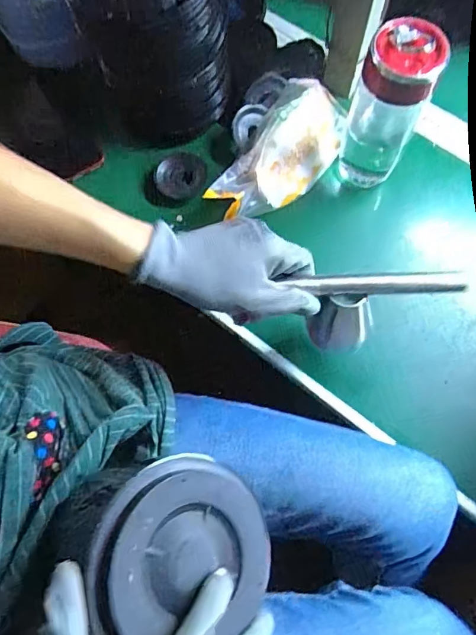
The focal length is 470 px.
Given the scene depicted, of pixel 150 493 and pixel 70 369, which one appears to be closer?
pixel 150 493

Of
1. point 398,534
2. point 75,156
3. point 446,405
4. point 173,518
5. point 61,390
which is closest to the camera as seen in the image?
point 173,518

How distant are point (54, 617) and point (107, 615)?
1.09 inches

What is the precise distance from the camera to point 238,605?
0.300 meters

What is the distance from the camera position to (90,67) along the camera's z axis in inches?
23.25

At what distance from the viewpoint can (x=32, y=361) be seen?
450 mm

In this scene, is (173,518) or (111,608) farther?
(173,518)

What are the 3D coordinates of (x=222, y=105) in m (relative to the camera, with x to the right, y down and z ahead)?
(-0.019, -0.255, 0.569)

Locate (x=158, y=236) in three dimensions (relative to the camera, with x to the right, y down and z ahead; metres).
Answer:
(-0.062, -0.063, 0.367)

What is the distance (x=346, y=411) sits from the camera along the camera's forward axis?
1.608 ft

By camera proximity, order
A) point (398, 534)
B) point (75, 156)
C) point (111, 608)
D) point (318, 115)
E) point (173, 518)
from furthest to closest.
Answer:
point (75, 156) > point (318, 115) > point (398, 534) > point (173, 518) > point (111, 608)

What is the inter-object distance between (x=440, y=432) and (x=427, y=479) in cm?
9.4

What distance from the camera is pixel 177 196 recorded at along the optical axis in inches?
22.24

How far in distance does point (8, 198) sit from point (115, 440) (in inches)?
7.96

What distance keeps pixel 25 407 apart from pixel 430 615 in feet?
1.212

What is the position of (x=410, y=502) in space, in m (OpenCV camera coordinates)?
(0.143, 0.153, 0.393)

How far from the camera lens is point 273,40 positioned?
624mm

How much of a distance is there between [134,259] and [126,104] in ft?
1.110

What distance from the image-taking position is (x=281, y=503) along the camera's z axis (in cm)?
40.9

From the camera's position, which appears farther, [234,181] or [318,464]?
[234,181]

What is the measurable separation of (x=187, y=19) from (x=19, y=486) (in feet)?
1.443

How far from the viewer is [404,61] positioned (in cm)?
41.1

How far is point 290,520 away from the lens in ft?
1.371
